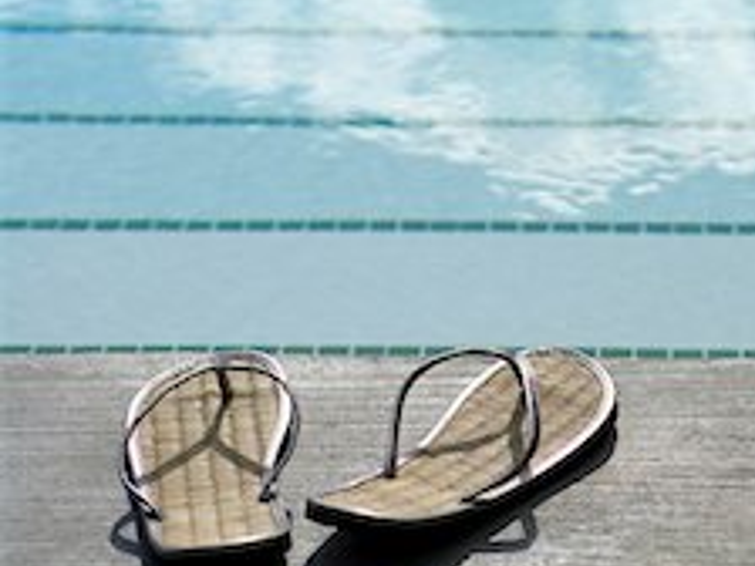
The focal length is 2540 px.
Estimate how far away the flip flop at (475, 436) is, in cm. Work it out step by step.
Edges: (306, 502), (618, 399)
True size: about 35.5 cm
Size in the image = sqrt((618 - 306)^2 + (502 - 399)^2) = 329 px
Depth = focal length * true size / size in the image = 2540 * 35.5 / 329 = 274.1 cm
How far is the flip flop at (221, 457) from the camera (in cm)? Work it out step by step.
Edges: (213, 355), (212, 558)
True size: about 21.9 cm
Size in the image = sqrt((213 - 212)^2 + (558 - 355)^2) = 203 px
Depth = focal length * true size / size in the image = 2540 * 21.9 / 203 = 274.0 cm
